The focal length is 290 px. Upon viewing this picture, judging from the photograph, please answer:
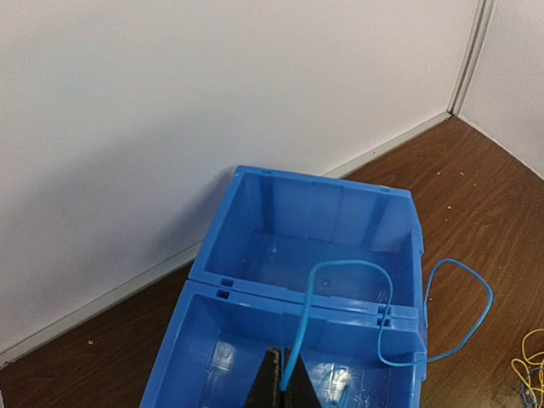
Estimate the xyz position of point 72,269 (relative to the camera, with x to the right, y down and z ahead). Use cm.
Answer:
(-26.3, 7.1, 29.5)

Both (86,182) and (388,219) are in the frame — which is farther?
(388,219)

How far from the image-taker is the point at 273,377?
71 mm

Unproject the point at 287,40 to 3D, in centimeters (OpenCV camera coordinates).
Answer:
(1.0, -19.5, 28.4)

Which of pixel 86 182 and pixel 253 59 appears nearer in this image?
pixel 86 182

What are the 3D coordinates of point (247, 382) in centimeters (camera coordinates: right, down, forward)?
(-3.5, 18.6, 27.5)

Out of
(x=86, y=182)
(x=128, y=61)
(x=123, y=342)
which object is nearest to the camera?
(x=128, y=61)

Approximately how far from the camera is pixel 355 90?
1.337 ft

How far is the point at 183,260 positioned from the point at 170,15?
1.021 ft

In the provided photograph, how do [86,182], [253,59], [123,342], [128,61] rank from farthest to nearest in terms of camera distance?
[123,342]
[253,59]
[86,182]
[128,61]

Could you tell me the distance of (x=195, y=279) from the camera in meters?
0.24

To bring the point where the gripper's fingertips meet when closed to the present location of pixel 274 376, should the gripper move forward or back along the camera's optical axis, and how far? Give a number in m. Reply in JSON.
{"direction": "back", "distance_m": 0.021}

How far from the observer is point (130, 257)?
0.35m

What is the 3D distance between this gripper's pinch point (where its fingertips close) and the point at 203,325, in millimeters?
189

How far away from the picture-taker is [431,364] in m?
0.28

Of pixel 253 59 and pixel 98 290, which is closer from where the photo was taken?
pixel 253 59

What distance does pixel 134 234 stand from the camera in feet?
1.08

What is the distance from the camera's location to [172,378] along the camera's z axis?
0.654ft

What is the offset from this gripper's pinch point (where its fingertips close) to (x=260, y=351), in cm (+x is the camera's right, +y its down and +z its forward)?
(-2.2, 10.4, 20.5)

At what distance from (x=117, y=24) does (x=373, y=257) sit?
15.56 inches

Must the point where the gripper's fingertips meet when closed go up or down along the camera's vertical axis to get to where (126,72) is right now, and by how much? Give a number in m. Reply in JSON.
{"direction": "up", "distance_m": 0.177}

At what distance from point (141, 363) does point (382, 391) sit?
283 millimetres

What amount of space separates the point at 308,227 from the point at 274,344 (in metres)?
0.16

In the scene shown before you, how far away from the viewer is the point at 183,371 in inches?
8.59

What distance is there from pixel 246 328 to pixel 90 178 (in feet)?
0.73

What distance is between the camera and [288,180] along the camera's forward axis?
322 millimetres

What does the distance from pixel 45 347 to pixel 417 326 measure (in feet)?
1.54
